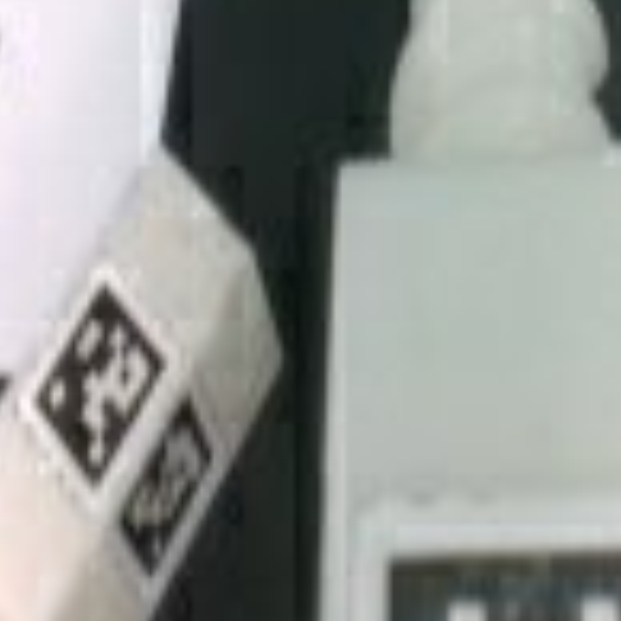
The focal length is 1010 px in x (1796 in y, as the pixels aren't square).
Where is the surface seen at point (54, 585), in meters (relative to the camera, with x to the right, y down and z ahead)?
(-0.049, 0.030, 0.208)

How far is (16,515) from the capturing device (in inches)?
8.40

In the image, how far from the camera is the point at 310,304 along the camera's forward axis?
0.25 metres

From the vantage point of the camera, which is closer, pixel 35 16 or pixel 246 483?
pixel 246 483

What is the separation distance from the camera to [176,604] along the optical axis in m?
0.23

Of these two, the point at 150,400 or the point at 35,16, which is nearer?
the point at 150,400

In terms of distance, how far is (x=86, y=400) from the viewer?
0.714 ft

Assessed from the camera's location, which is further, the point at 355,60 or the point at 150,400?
the point at 355,60

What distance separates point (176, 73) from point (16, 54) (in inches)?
1.80

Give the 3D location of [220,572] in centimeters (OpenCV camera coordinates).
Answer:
(-2.0, 3.3, 23.4)

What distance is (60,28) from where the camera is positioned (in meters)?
0.29

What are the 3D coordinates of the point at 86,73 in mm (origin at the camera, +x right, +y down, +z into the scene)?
(-60, -36, 283)

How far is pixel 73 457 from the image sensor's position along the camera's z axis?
0.21 meters

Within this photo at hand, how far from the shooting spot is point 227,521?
237 millimetres

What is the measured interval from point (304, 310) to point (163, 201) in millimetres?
39

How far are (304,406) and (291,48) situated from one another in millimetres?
61

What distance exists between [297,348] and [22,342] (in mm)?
68

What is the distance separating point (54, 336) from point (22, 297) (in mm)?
46

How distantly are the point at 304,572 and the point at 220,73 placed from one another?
0.280ft

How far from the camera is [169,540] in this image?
22.7cm

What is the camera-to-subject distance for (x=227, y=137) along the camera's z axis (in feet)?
0.88
